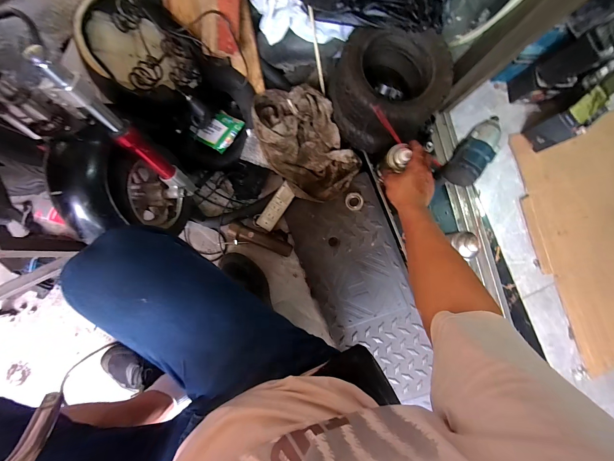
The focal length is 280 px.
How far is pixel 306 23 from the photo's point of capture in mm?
620

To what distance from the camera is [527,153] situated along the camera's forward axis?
2.680 feet

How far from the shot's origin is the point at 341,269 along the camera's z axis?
76.3cm

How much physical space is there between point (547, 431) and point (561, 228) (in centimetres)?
86.1

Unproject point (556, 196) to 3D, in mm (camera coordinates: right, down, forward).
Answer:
(718, -97, 791)

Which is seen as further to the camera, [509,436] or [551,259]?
[551,259]

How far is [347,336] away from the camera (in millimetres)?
765

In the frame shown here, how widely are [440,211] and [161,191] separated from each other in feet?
2.339

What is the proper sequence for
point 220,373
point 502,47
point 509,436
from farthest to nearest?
point 502,47 > point 220,373 > point 509,436

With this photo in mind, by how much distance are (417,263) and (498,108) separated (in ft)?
2.237

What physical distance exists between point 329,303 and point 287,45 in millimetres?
662

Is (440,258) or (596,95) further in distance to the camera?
(596,95)

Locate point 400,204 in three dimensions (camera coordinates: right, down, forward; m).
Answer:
(0.177, -0.049, 0.521)

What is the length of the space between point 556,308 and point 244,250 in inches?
34.97

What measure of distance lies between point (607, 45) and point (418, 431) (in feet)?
2.807

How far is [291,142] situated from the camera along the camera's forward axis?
27.24 inches

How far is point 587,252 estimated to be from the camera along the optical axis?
31.39 inches

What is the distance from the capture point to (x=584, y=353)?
0.776 m

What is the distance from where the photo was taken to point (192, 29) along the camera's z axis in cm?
68.4

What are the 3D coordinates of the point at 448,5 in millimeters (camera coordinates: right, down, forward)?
(303, -482, 590)

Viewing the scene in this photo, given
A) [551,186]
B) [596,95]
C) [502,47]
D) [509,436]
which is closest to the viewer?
[509,436]

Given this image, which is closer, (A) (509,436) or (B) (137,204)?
(A) (509,436)

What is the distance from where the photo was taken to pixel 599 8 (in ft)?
1.895
